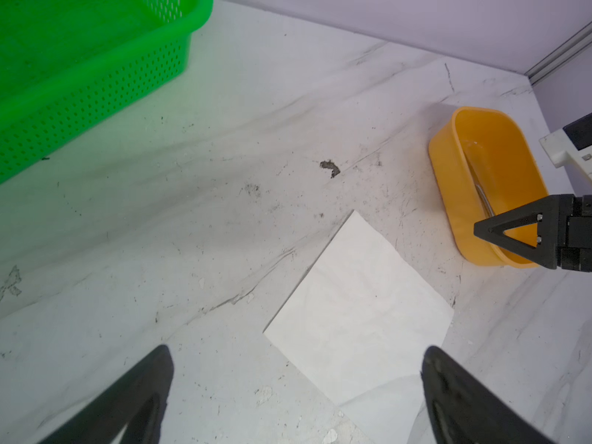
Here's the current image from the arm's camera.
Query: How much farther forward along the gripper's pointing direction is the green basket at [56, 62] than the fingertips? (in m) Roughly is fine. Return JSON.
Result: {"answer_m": 0.28}
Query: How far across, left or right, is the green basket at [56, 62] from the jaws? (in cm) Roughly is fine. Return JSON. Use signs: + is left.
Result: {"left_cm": 28}
